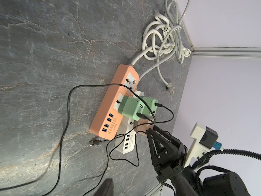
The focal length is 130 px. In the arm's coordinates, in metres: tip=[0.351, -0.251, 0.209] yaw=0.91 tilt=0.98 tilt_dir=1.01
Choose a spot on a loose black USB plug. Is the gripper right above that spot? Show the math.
Loose black USB plug: pixel (95, 142)
Spot straight below the gripper: (37, 120)
Error right in the picture ≈ 0.088 m
Error up in the picture ≈ -0.087 m
Picture right, in the arm's axes = (cos(yaw), sin(yaw)) = (cos(0.91), sin(0.91)) = (0.614, 0.790)
Picture up, in the arm's axes = (-sin(yaw), cos(yaw)) = (-0.790, 0.614)
Move = error right × picture right + error up × picture up = 0.088 × (0.614, 0.790) + (-0.087) × (-0.790, 0.614) = (0.123, 0.016) m
Target = tip + move = (0.351, -0.251) + (0.123, 0.016) = (0.474, -0.235) m
Length of the move = √(0.123² + 0.016²) = 0.124 m
Lined up (within 0.02 m)? 0.124 ≥ 0.02, so no
